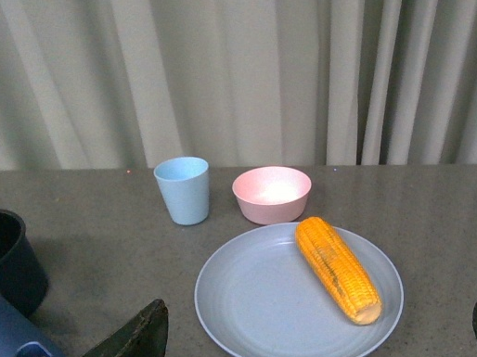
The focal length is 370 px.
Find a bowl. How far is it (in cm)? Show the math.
Location: (271, 193)
Opposite edges: (236, 199), (309, 189)
Span in pixels = sqrt((309 - 236)^2 + (199 - 189)^2) = 74 px
Actual span: about 11.0 cm
Distance from the camera = focal length * actual span / span in pixels = 370 * 11.0 / 74 = 55.0 cm
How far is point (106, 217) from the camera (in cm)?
58.0
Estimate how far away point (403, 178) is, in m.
0.68
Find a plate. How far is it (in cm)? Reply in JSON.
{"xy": [264, 308], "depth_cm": 40.9}
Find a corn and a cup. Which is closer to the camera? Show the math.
Corn: pixel (328, 255), depth: about 41.2 cm
Cup: pixel (190, 209), depth: about 53.6 cm
Compare the depths: 41.2 < 53.6
Closer to the camera: corn
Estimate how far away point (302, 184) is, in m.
0.58
